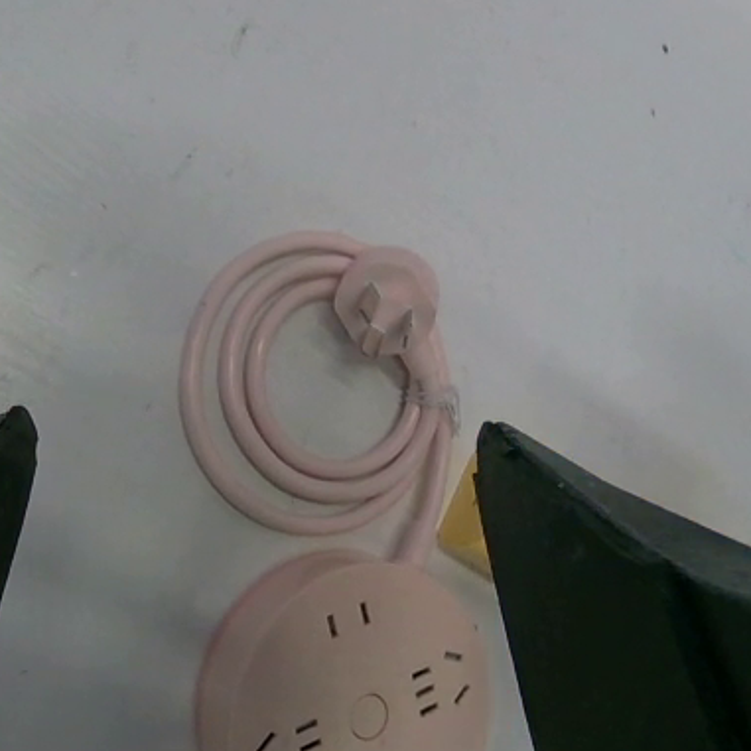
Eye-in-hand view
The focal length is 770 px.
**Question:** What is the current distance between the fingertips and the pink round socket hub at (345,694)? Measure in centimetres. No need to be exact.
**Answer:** Measured at the fingertips, my distance to the pink round socket hub at (345,694) is 14 cm.

